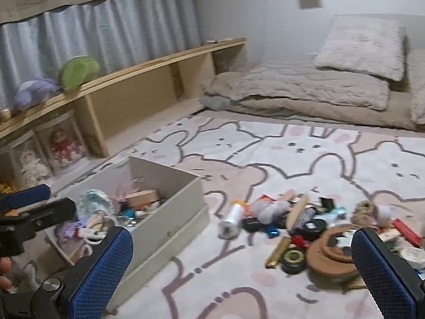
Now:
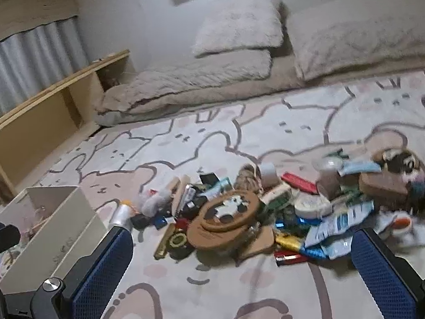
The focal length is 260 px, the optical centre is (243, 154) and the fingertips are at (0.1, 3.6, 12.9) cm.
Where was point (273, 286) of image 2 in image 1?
[371, 318]
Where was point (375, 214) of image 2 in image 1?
out of view
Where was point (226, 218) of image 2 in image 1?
[346, 250]
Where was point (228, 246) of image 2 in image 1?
[343, 276]
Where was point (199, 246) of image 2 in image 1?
[318, 269]
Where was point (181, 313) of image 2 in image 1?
out of view
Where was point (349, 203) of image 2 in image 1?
out of view
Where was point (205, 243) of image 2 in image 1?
[324, 268]
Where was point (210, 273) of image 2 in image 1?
[319, 294]
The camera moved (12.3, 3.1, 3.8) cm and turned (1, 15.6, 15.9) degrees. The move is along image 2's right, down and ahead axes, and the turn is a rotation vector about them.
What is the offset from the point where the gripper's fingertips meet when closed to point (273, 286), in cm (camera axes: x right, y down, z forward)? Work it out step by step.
In image 1: (371, 318)
Lens distortion: too large to triangulate
Depth by eye ≈ 29.1 cm
Right of the camera ≈ 3.7 cm
Down from the camera ≈ 16.3 cm
From the fingertips = (right, down, depth) − fingertips = (3.7, 16.3, 29.1) − (0.1, 3.6, 12.9) = (3.6, 12.7, 16.2) cm
If I closed now, would that point be between the fingertips? no
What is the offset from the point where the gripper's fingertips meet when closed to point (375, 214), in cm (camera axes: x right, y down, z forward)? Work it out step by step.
In image 1: out of view, so can't triangulate
Depth by eye ≈ 29.7 cm
Right of the camera ≈ 17.0 cm
Down from the camera ≈ 7.7 cm
From the fingertips = (right, down, depth) − fingertips = (17.0, 7.7, 29.7) − (0.1, 3.6, 12.9) = (16.9, 4.1, 16.8) cm
If I closed now, would that point be between the fingertips? no
